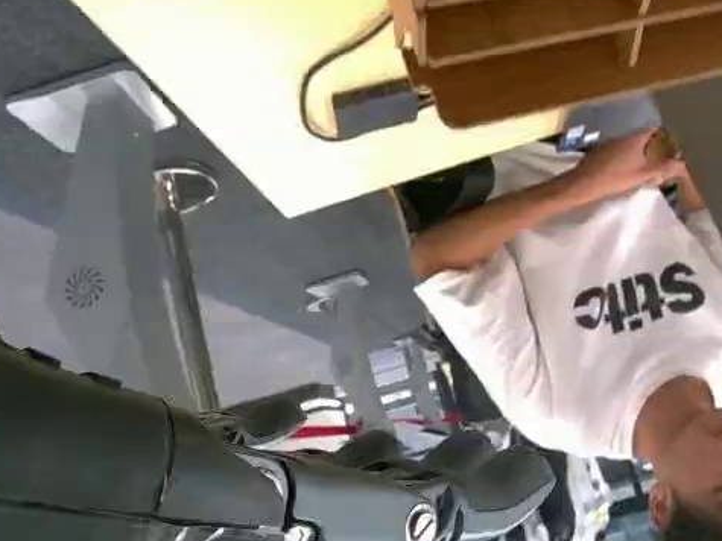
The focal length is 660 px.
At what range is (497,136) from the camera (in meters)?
0.674

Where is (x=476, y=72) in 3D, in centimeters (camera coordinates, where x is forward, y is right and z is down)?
(31.2, 5.5, -9.4)

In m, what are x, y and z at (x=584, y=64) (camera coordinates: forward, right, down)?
(0.315, 0.108, -0.100)

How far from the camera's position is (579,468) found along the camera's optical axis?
2.142m

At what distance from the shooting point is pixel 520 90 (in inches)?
12.25

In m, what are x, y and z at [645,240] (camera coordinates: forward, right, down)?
(0.923, 0.406, -0.042)

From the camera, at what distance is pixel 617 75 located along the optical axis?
0.314m

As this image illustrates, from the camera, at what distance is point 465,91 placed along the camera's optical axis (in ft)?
1.017

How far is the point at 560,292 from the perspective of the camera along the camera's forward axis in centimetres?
92.0

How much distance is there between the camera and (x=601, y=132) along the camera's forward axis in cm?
70.4

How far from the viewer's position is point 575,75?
314mm

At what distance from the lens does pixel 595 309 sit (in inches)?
35.76
